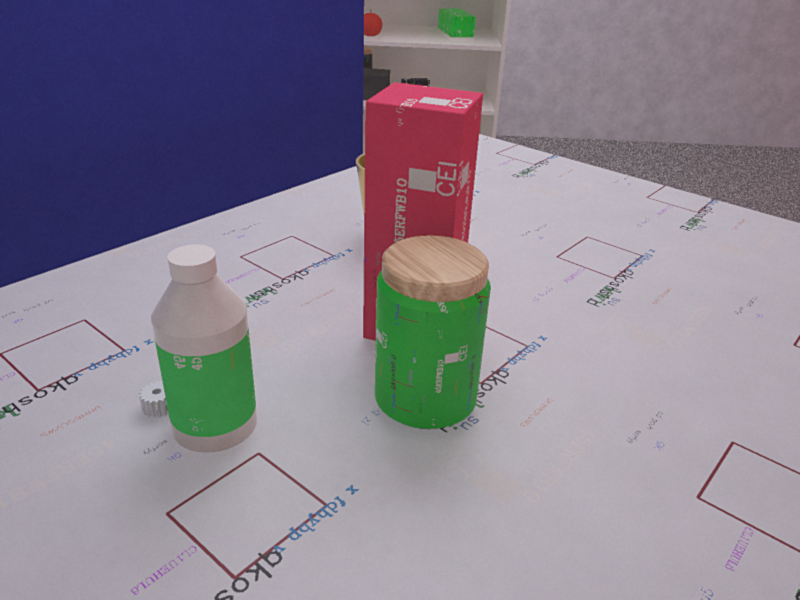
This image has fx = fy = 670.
straight-line distance the bottle located at (204, 354) to the jar located at (430, 330)	15.2 centimeters
the jar located at (430, 330) distance from viewpoint	45.7 centimeters
distance from camera to the bottle located at (204, 354)	43.8 centimeters
range to the spot at (274, 1)	108.6 centimeters
the gear located at (153, 400) vs the spot at (369, 93) farther	the spot at (369, 93)
d(the spot at (208, 263), the box located at (416, 172))	17.8 centimeters
